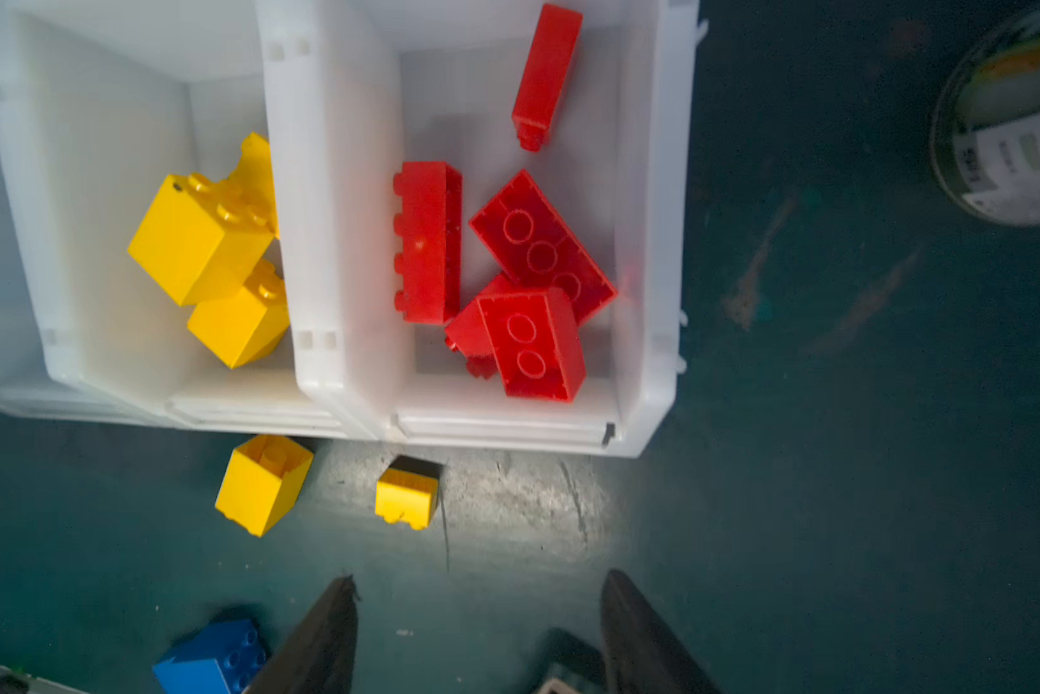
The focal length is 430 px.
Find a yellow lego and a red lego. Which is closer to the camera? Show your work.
Yellow lego: at (404, 490), depth ≈ 23.3 cm
Red lego: at (430, 182), depth ≈ 17.9 cm
Comparison: 17.9 < 23.3
Closer: red lego
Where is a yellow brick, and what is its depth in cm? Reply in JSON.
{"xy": [238, 325], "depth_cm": 21.3}
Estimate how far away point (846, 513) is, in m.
0.20
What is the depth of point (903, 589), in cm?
20.4
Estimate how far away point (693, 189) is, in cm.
19.0
